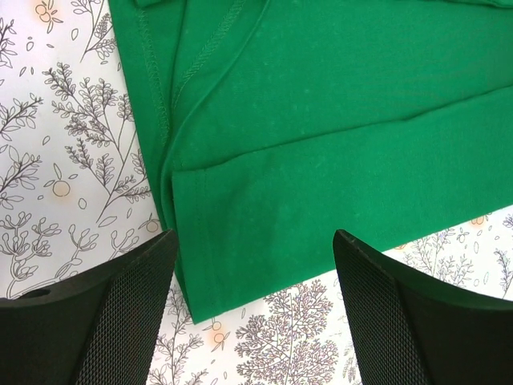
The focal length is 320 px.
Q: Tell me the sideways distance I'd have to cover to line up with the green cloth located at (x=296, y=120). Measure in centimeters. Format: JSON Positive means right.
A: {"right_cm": 2.8}
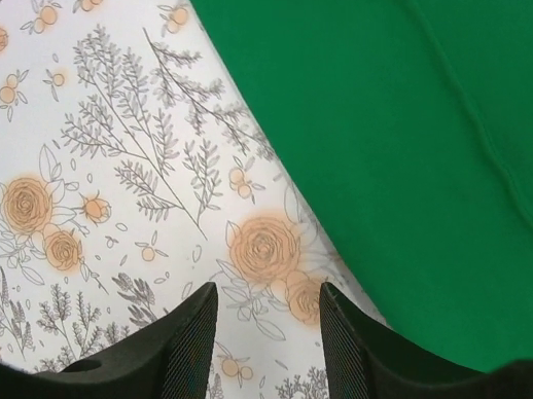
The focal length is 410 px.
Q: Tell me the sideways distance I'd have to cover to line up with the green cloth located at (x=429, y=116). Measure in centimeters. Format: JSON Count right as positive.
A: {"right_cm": 8.6}
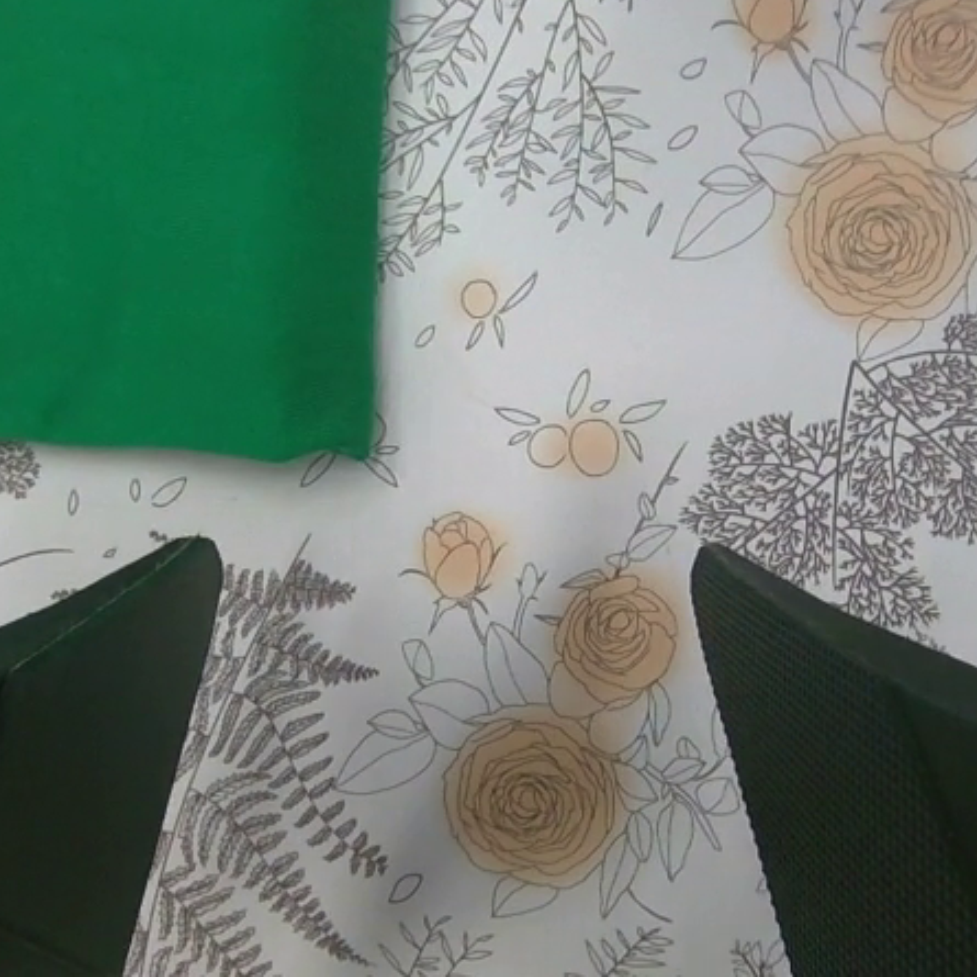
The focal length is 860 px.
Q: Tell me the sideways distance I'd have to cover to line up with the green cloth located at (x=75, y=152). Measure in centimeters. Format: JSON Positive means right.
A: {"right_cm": -7.9}
